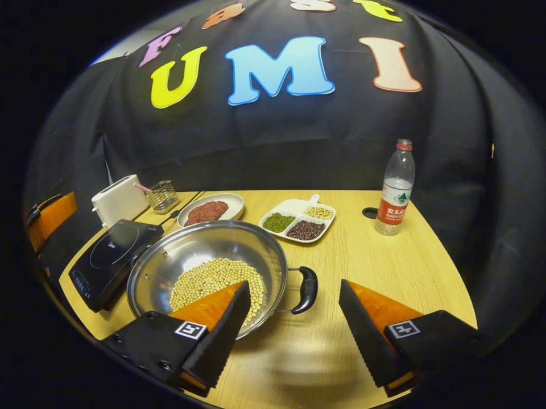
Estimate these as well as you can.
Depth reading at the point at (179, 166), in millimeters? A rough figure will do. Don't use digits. seven hundred twenty-two millimetres
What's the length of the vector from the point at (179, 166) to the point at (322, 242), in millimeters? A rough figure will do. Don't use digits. six hundred ninety-five millimetres
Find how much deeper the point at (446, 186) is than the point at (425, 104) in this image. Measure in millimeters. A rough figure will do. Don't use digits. ninety millimetres
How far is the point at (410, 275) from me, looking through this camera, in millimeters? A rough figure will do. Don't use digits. two hundred twenty-five millimetres
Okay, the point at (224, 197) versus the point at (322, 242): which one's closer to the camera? the point at (322, 242)
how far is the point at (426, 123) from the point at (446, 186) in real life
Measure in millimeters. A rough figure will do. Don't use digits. two hundred sixty-nine millimetres
